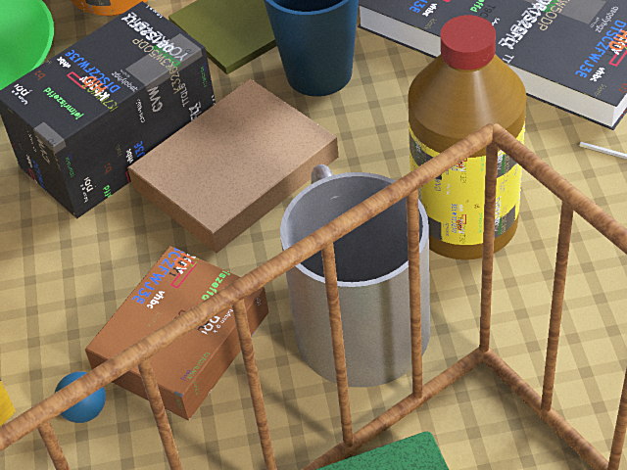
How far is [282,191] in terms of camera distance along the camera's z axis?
0.867 m

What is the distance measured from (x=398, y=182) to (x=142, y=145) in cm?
30.8

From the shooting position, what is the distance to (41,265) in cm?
85.5

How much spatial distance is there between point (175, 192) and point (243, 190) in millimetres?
44

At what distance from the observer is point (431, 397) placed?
76.5 centimetres

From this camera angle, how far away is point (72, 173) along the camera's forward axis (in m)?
0.850

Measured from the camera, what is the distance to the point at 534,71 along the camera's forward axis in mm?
899

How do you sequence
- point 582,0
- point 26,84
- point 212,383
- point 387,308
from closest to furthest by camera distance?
point 387,308
point 212,383
point 26,84
point 582,0

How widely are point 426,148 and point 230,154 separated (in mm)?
160

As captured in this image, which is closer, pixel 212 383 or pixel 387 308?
pixel 387 308

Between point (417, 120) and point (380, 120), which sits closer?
point (417, 120)

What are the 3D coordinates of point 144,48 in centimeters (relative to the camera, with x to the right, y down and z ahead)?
(-11.0, -12.2, 87.3)

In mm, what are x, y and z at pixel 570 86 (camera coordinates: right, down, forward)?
(170, -98, 888)

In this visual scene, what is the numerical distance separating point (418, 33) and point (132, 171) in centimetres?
22.7

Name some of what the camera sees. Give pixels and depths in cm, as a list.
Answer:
- tile (227, 29): 97.3 cm
- box (193, 352): 77.1 cm

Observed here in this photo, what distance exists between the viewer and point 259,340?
806 millimetres

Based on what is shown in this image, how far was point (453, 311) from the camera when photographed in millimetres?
808

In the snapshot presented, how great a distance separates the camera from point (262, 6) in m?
0.987
